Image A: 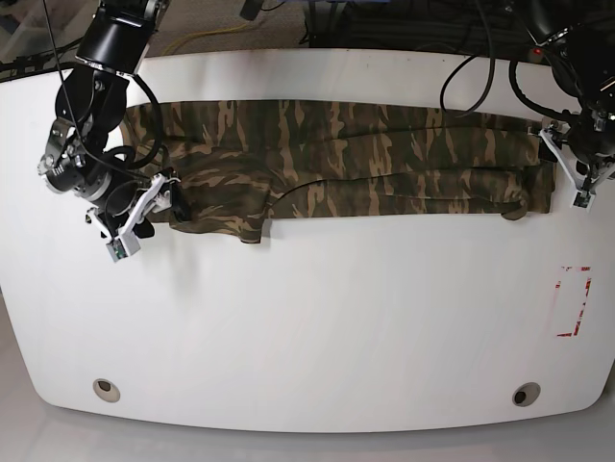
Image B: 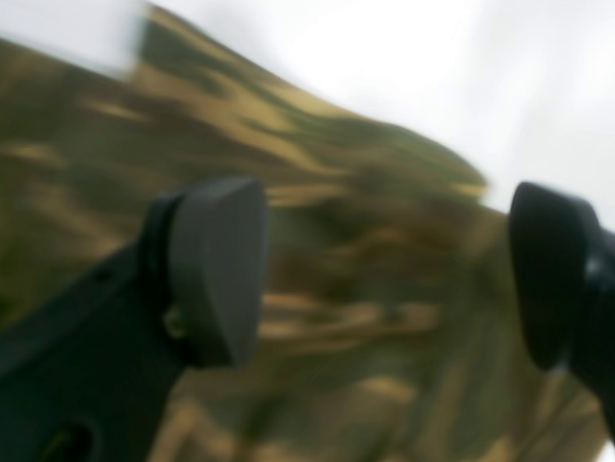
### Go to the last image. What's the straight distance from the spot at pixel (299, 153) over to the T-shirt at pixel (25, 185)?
Best guess: 11.2cm.

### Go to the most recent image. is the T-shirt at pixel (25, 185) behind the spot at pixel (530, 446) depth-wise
Yes

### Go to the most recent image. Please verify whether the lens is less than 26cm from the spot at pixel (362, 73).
Yes

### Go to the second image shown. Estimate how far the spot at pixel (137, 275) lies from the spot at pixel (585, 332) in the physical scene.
Around 7.6cm, point to point.

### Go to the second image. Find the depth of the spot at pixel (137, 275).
Roughly 7.9cm from the viewpoint.

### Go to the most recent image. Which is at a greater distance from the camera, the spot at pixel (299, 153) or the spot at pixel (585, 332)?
I think the spot at pixel (299, 153).

